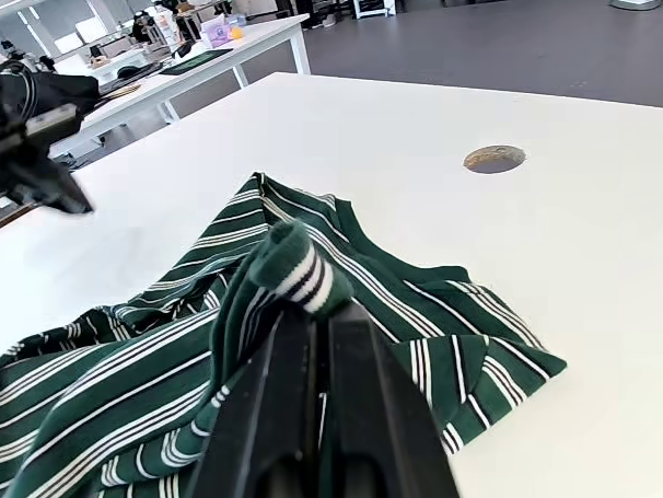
Query: Measure the hem near x=297, y=267 to the spot at pixel x=444, y=303, straight line. A rough figure will do.
Result: 0.16 m.
Query: Determine whether the hem near x=297, y=267 is located at a distance greater than 0.04 m from the camera. (yes/no)
Result: Yes.
Query: Depth check: which is nearer the camera, the spot at pixel x=557, y=404 or the spot at pixel x=337, y=209?
Result: The spot at pixel x=557, y=404.
